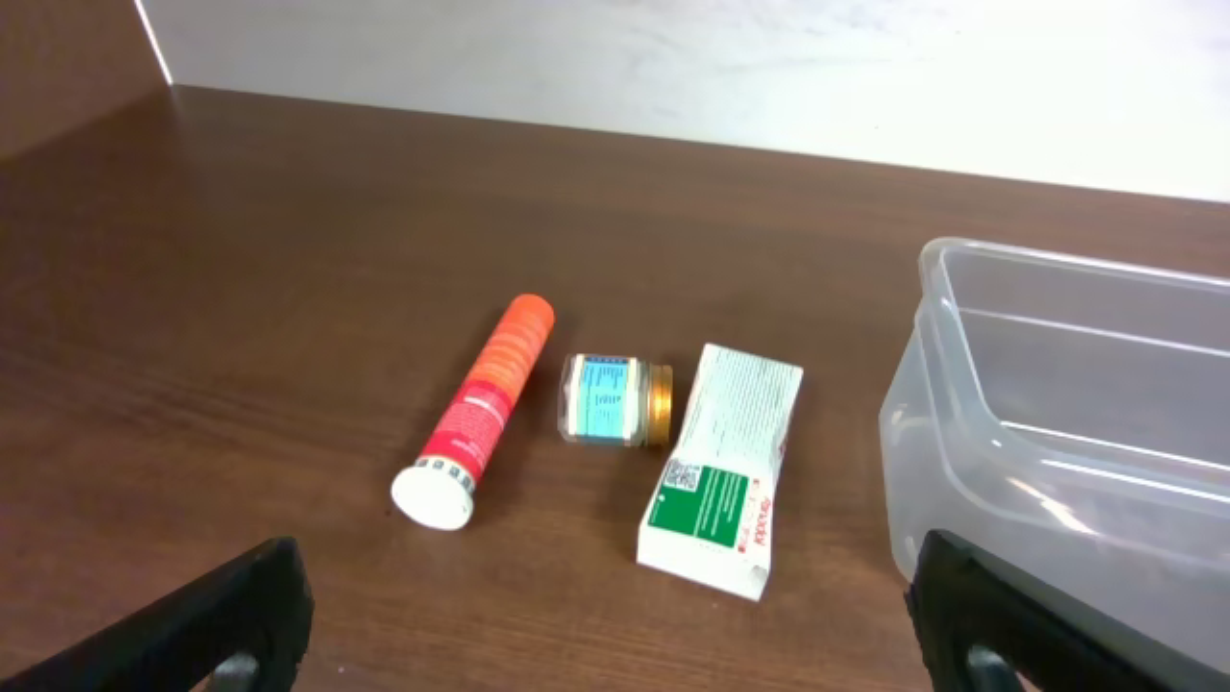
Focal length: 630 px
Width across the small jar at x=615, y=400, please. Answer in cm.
around 5.1 centimeters
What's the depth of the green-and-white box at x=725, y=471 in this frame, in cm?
around 25.9 centimeters
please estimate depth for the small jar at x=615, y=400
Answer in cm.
around 28.3 centimeters
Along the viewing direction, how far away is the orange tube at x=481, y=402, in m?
around 0.286 meters
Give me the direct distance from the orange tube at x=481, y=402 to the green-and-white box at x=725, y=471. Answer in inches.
around 4.5 inches
